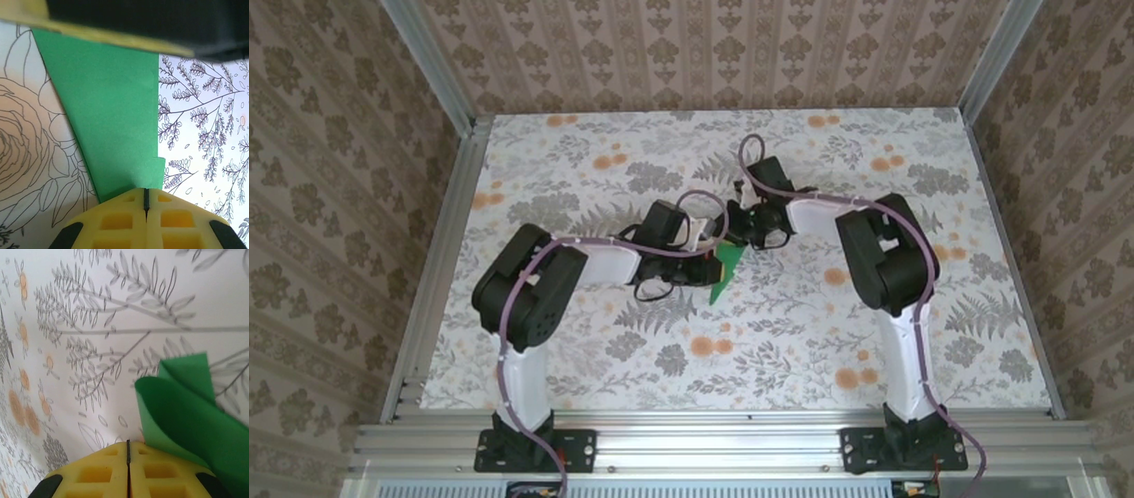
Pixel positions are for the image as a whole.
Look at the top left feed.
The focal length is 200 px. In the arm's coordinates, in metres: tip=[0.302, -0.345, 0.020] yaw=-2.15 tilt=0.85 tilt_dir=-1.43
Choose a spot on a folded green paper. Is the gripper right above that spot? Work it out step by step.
Folded green paper: pixel (114, 114)
Spot straight below the gripper: (138, 196)
Offset right in the image ≈ -0.014 m
Offset up in the image ≈ 0.038 m
Image right, in the arm's axes = (cos(yaw), sin(yaw)) = (cos(-2.15), sin(-2.15)) = (-0.547, -0.837)
Image up, in the arm's axes = (-sin(yaw), cos(yaw)) = (0.837, -0.547)
Move = offset right × image right + offset up × image up = -0.014 × (-0.547, -0.837) + 0.038 × (0.837, -0.547) = (0.039, -0.009) m
New position = tip + move = (0.302, -0.345) + (0.039, -0.009) = (0.341, -0.354) m
Distance to move = √(0.039² + (-0.009)²) = 0.040 m
Lined up (within 0.02 m)? 0.040 ≥ 0.02, so no
